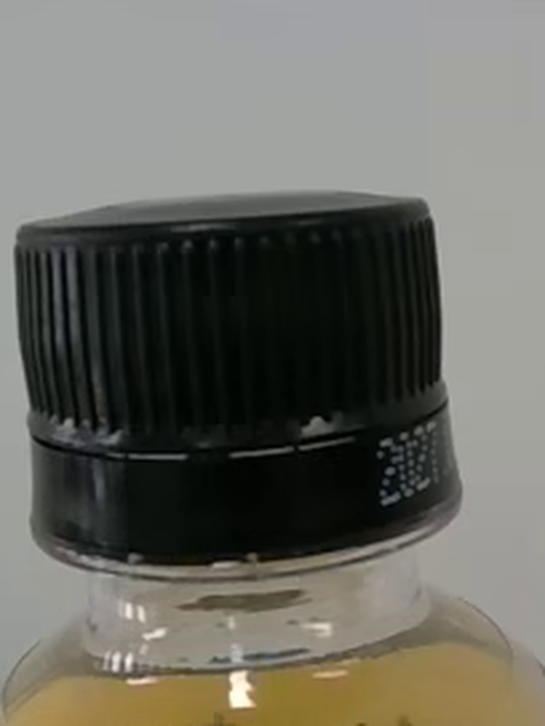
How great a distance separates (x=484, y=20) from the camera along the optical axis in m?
0.308

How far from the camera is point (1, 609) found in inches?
13.37

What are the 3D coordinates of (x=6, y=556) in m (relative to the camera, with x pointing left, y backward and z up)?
(0.087, -0.341, -0.064)

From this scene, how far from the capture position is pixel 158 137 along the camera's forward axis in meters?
0.325

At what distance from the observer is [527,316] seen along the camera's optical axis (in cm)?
30.6

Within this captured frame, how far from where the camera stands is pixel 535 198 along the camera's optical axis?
30.6cm

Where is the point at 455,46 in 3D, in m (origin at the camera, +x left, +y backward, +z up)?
(-0.051, -0.310, 0.086)

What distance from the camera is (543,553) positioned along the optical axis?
0.303 m

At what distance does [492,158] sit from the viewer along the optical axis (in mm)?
309

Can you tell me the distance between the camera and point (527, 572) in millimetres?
304

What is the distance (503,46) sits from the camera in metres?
0.307
